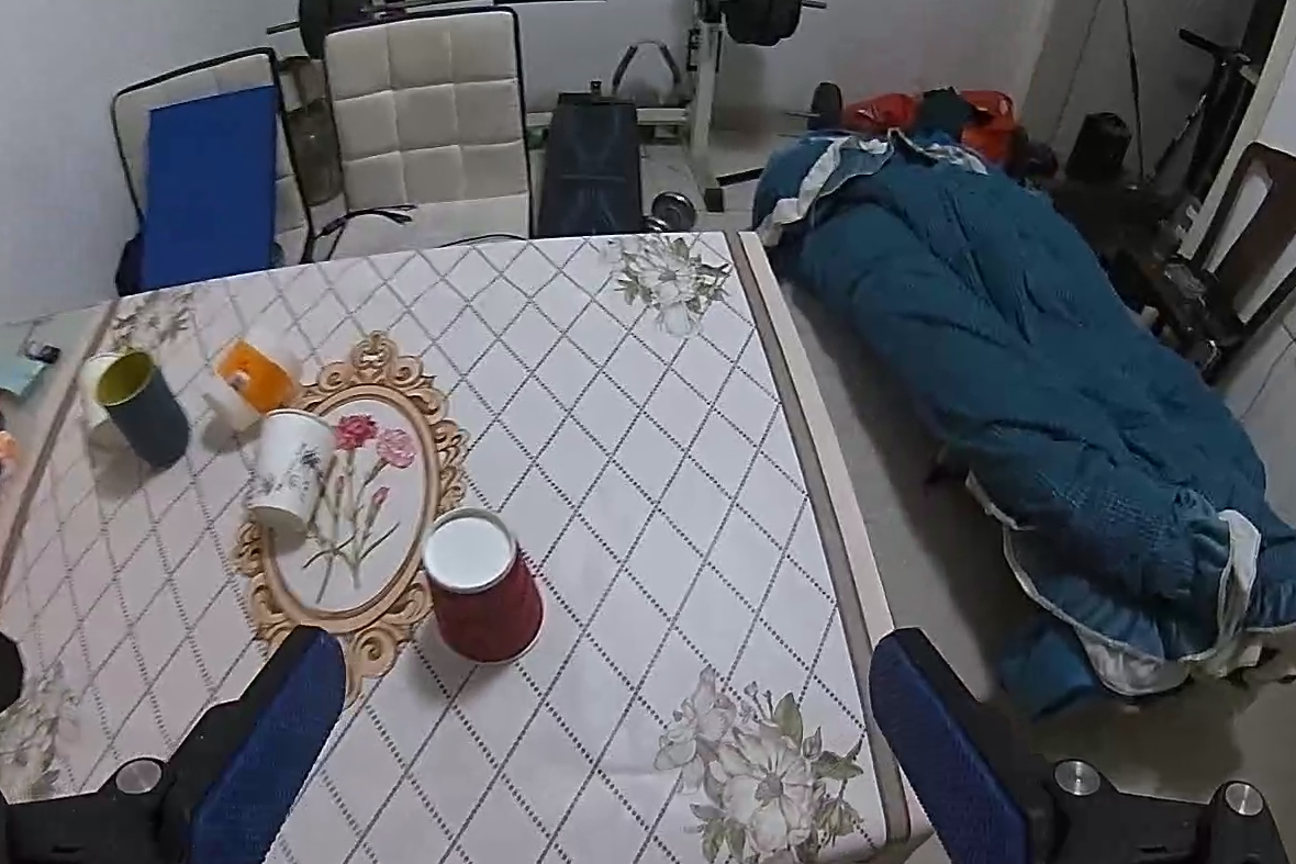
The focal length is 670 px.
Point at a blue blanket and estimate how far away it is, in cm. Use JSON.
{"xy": [1118, 473], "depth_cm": 96.8}
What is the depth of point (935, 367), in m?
1.276
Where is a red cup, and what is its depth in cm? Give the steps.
Location: (478, 572)
Edges: (431, 597), (532, 574)
Apparent size = sqrt((532 - 431)^2 + (597 - 574)^2) = 104 px
Real size ≈ 7.4 cm
Distance from the camera = focal length * real size / apparent size = 670 * 7.4 / 104 = 47.7 cm
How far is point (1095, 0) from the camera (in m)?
1.785
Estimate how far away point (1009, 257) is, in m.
1.339
